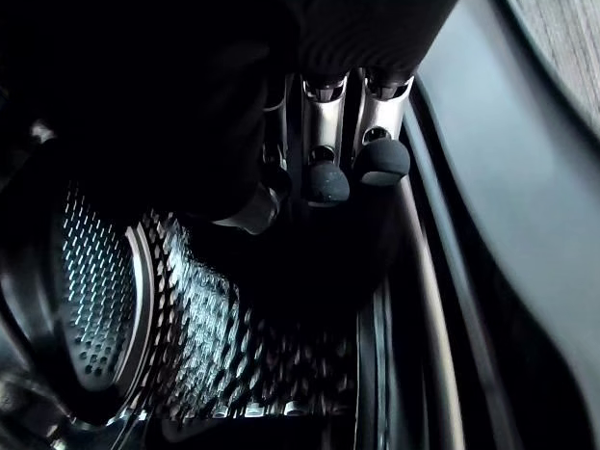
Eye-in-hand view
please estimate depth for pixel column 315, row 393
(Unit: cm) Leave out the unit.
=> 9.7
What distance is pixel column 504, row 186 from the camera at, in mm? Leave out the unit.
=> 105
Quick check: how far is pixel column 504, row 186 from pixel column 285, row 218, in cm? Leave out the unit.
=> 7.3
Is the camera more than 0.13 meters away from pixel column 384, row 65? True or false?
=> false
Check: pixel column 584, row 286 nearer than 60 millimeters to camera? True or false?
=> false
